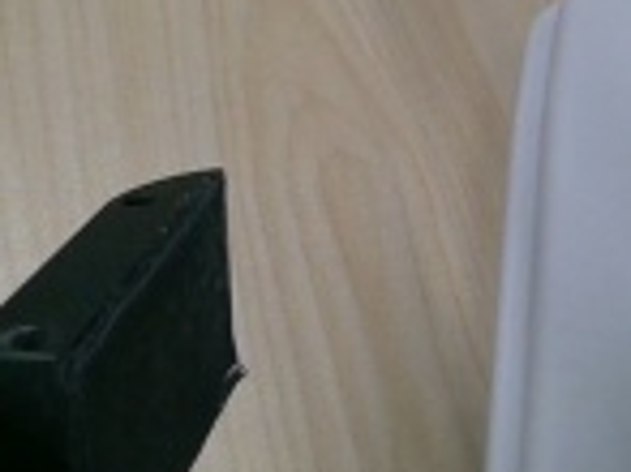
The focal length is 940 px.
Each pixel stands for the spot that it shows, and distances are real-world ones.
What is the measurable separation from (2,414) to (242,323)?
105 millimetres

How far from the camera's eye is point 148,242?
0.277 ft

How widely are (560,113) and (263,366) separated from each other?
2.69 inches

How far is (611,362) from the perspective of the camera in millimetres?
134

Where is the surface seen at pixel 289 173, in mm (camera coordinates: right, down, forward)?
(-4, -13, 187)

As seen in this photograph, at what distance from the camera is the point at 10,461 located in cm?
7.1

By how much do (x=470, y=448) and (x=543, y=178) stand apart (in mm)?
47

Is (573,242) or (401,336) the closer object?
(573,242)

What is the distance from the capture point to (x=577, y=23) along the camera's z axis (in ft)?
0.53

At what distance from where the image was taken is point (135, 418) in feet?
0.26

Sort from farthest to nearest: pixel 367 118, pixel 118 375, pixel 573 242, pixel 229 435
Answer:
pixel 367 118 > pixel 229 435 > pixel 573 242 > pixel 118 375

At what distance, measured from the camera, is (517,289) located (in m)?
0.15

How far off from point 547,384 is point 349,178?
6.5 cm

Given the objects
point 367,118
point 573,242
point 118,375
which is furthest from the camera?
point 367,118

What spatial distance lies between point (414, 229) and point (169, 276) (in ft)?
0.33

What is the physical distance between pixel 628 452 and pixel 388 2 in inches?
4.46

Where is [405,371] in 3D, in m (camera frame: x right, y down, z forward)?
(0.016, 0.024, 0.166)

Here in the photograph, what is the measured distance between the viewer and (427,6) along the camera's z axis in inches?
7.89

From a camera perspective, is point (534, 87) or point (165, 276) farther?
point (534, 87)

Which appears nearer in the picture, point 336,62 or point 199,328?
point 199,328

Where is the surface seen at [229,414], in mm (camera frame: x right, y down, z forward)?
(-14, 30, 167)

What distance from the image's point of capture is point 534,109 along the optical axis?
166 millimetres

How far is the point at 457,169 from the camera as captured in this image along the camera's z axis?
0.18m
